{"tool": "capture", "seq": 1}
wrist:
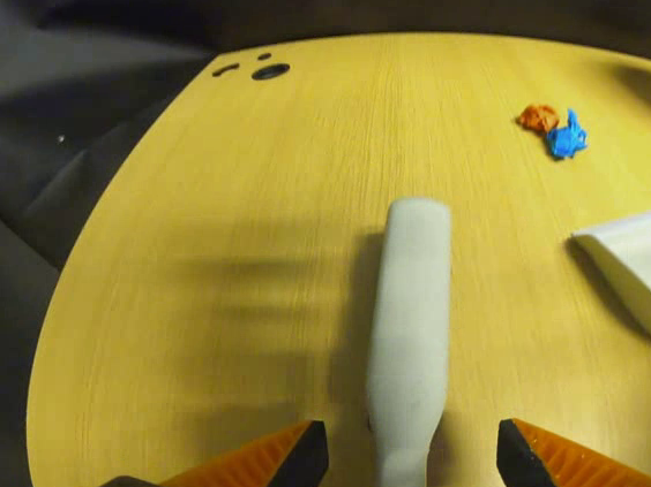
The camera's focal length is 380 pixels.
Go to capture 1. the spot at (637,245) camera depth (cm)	19.2
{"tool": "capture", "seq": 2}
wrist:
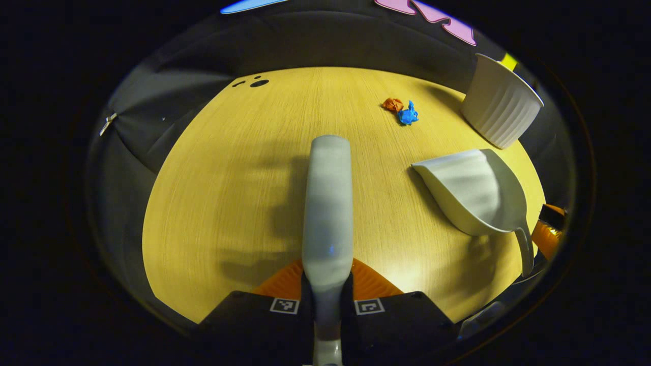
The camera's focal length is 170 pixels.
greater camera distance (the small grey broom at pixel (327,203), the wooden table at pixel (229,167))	wooden table
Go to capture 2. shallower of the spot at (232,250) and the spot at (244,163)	spot at (232,250)
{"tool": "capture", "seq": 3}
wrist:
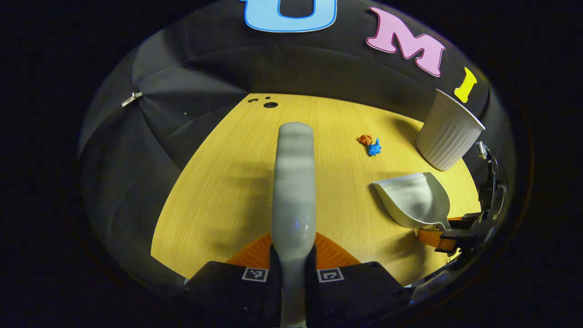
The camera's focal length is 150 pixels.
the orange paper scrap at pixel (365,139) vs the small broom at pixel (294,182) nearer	small broom
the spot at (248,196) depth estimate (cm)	25.9
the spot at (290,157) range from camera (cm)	13.4
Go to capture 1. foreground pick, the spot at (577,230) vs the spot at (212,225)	spot at (577,230)
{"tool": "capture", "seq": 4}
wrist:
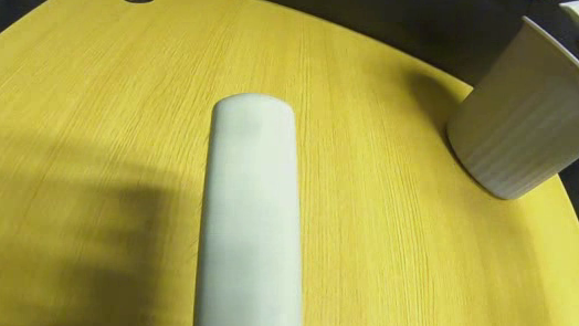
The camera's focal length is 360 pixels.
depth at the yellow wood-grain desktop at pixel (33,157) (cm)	24.3
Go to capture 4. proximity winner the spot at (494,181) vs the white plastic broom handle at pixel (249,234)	white plastic broom handle at pixel (249,234)
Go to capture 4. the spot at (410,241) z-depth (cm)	33.8
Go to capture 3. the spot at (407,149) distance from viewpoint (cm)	36.6
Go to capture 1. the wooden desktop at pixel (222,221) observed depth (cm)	28.7
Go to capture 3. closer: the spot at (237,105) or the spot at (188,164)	spot at (188,164)
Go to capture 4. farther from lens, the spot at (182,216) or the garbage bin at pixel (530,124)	garbage bin at pixel (530,124)
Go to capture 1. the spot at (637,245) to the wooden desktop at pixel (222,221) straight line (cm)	31.5
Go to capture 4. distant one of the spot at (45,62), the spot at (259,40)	spot at (259,40)
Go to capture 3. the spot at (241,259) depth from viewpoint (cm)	8.5
